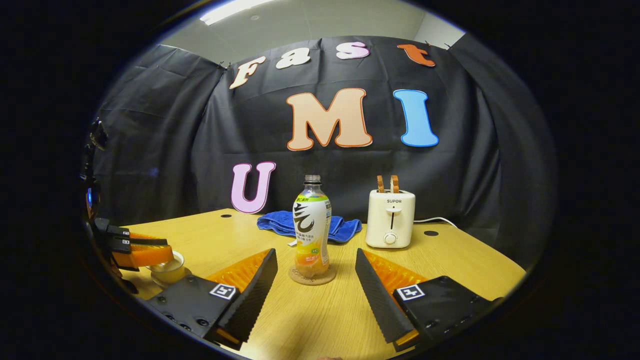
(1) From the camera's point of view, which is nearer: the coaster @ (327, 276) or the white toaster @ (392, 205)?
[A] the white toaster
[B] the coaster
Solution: [B] the coaster
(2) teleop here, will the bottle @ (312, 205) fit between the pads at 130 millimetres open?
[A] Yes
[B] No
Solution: [A] Yes
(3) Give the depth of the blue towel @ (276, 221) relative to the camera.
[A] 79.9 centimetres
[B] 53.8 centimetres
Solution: [B] 53.8 centimetres
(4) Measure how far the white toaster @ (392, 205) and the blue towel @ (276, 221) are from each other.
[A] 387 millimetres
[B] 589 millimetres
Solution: [A] 387 millimetres
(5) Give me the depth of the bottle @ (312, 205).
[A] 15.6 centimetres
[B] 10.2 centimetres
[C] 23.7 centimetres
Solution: [C] 23.7 centimetres
